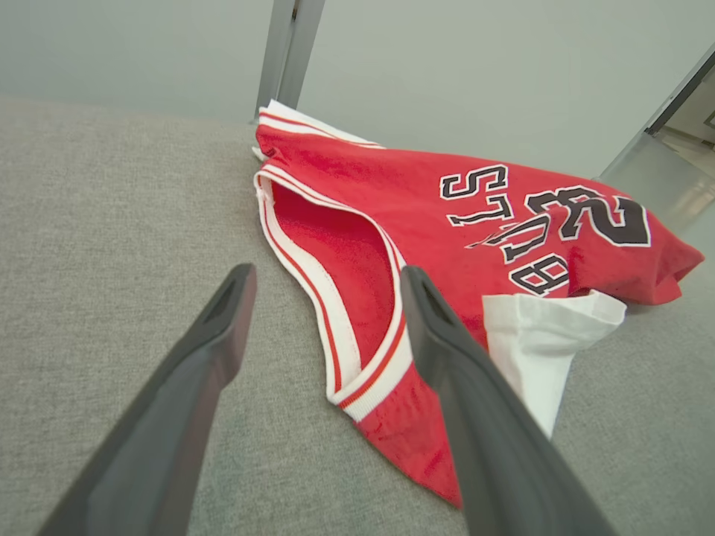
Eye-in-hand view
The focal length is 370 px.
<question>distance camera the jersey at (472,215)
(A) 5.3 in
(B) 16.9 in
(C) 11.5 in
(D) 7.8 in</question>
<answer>(C)</answer>
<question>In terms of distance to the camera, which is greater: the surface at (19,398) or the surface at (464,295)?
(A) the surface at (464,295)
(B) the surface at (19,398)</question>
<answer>(A)</answer>
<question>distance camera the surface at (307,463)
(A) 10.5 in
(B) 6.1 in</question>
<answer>(B)</answer>
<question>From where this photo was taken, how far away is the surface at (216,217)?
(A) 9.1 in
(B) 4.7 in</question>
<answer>(A)</answer>
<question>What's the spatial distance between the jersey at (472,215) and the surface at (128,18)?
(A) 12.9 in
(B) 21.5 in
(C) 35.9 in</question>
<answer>(B)</answer>
